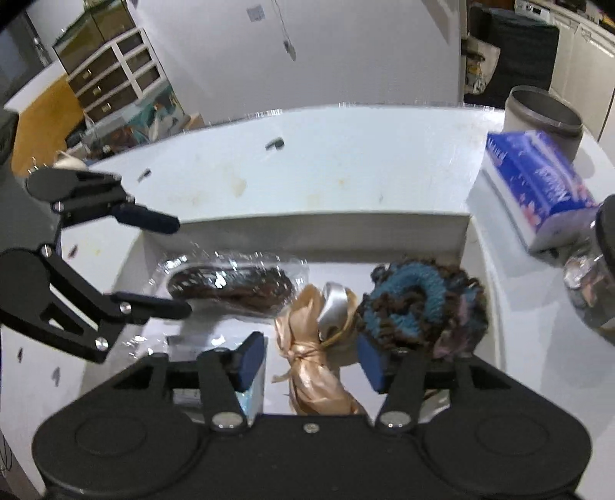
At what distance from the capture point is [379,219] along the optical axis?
0.699ft

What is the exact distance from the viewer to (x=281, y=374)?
0.210 meters

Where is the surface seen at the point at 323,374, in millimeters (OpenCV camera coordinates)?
(6, 66, 168)

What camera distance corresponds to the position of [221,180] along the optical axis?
1.184ft

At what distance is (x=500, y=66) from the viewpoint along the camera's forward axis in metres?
0.676

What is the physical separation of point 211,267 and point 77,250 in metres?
0.358

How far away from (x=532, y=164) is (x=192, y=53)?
1.196m

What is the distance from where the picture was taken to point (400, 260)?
0.234 meters

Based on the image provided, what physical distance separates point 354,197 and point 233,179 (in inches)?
6.55

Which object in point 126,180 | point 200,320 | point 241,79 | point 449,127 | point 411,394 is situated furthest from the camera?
point 241,79

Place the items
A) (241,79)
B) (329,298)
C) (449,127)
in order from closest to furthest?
(329,298) < (449,127) < (241,79)

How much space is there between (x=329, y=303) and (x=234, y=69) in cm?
111.0

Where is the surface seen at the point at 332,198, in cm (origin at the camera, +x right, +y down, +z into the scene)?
(2.0, -7.3, 29.7)

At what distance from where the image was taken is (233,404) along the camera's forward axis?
6.1 cm

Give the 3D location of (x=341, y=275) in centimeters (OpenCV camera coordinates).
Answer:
(2.4, 0.7, 24.3)

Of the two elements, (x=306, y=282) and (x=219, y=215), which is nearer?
(x=306, y=282)

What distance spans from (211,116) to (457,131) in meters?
1.138

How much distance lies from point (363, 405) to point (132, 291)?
24.9cm

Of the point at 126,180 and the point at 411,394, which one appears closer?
the point at 411,394

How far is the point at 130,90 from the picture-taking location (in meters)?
0.756

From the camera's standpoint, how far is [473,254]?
0.625ft

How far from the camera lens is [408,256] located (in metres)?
0.235

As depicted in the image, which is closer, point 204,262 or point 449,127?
point 204,262
